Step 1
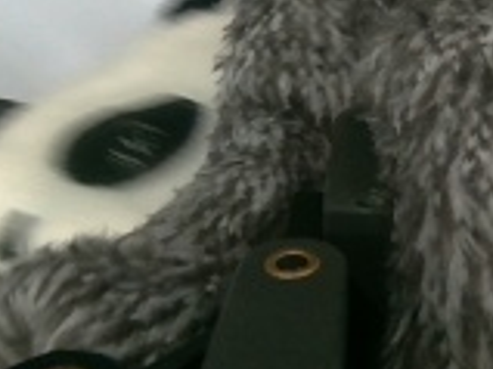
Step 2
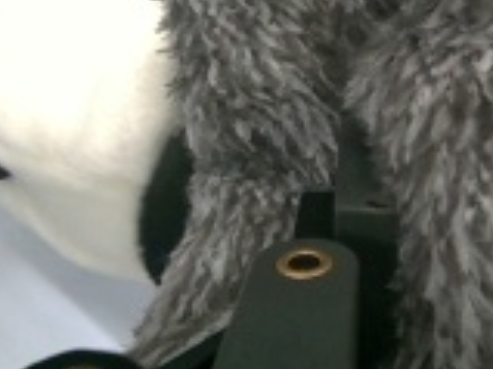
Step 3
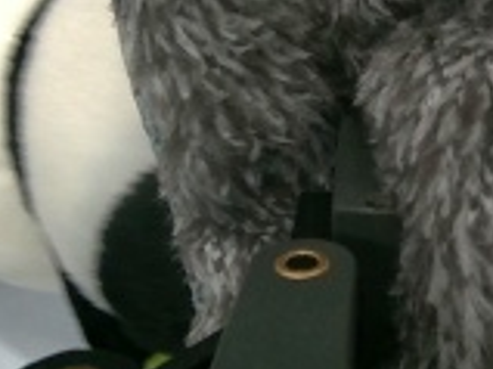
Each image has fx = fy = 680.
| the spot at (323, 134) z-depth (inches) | 3.9 |
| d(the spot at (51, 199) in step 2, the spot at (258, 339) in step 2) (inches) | 6.1 |
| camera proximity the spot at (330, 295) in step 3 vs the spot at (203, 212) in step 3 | spot at (330, 295) in step 3 |
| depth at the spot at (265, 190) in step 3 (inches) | 4.1 |
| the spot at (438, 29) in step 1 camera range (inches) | 3.3 |
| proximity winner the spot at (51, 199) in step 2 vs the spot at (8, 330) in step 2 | spot at (51, 199) in step 2 |
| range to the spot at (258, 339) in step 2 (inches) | 2.5 |
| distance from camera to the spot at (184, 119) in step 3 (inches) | 3.9 |
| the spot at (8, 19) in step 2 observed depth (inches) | 7.9 |
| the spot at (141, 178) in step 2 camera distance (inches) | 7.1 |
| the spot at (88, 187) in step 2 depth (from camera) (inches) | 7.5 |
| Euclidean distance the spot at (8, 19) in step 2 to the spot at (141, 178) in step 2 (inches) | 2.5 |
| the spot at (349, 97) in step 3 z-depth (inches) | 3.8 |
